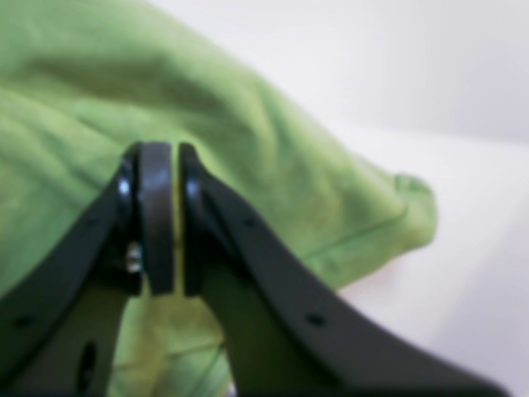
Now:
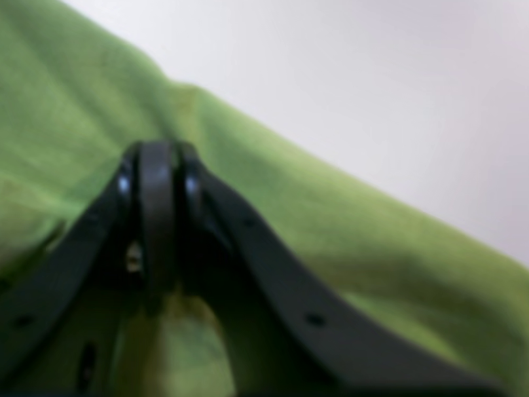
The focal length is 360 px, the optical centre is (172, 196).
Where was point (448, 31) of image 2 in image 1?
out of view
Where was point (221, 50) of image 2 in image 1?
out of view
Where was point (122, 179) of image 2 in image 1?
on the gripper
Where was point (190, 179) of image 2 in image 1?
on the gripper
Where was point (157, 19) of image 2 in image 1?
out of view
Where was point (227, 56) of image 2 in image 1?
out of view
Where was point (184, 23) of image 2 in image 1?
out of view
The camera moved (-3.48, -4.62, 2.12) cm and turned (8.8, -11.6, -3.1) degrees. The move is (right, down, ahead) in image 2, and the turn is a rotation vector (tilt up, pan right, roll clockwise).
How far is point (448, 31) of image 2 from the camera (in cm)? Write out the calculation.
Match in image 1: out of view, so can't triangulate
Depth by eye ≈ 11.4 cm
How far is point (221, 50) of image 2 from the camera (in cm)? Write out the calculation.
Match in image 1: out of view, so can't triangulate
Depth by eye ≈ 11.4 cm
